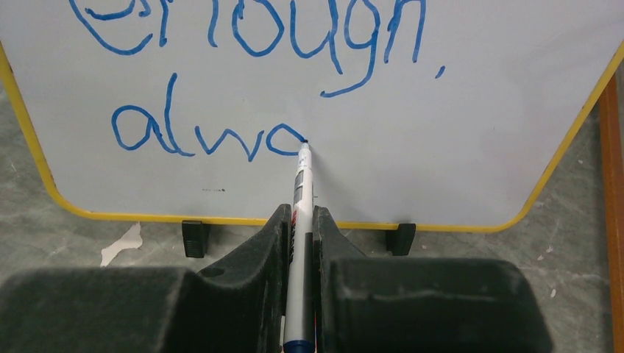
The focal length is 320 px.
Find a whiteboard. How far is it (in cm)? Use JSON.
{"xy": [172, 93], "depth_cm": 18.1}
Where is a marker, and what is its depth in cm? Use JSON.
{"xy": [299, 340], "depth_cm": 8.7}
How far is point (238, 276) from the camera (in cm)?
7.2
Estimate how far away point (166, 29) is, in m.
0.163
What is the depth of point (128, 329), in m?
0.031
